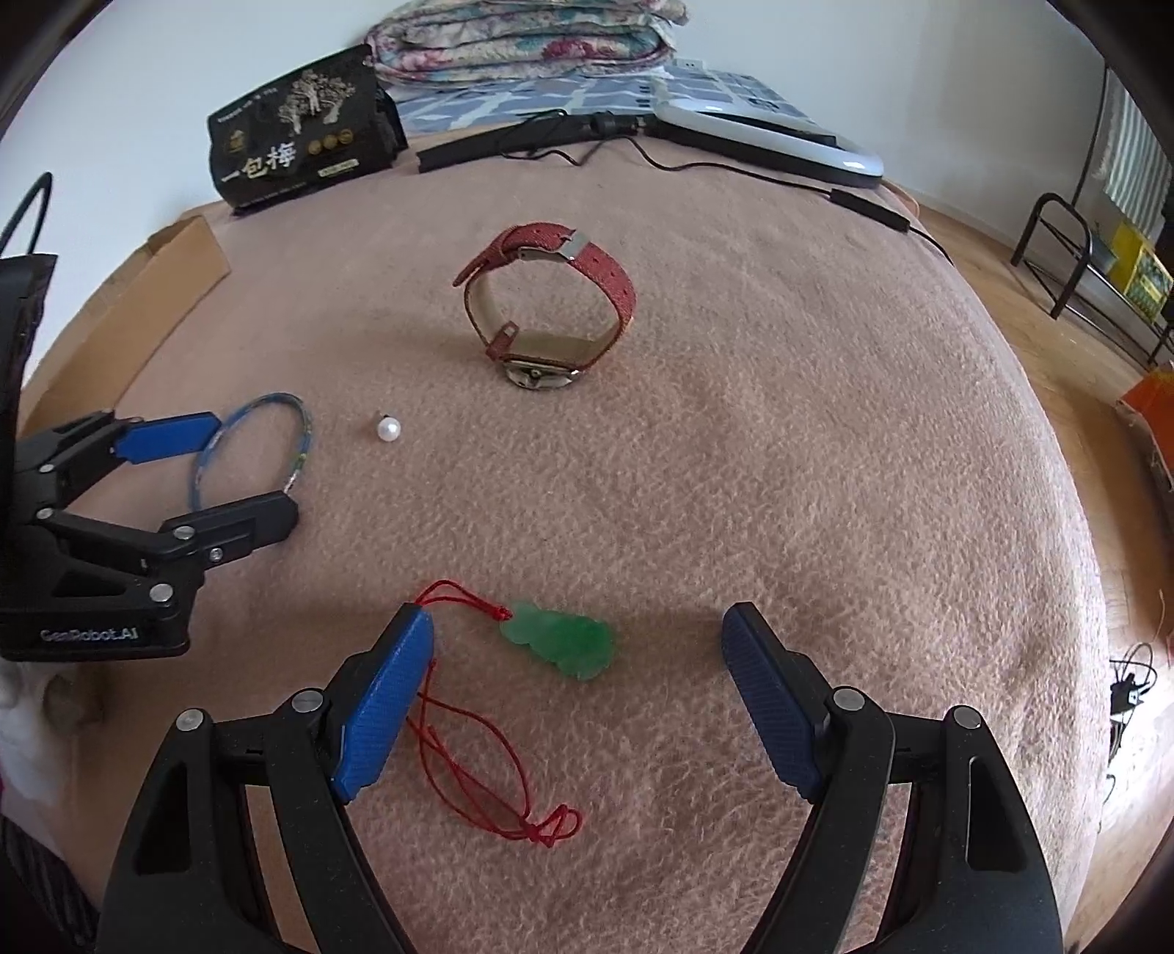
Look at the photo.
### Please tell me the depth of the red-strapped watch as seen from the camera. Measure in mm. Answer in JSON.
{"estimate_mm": 159}

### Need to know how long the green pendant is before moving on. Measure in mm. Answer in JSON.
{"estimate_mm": 30}

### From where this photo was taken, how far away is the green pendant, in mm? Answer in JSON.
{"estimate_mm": 113}

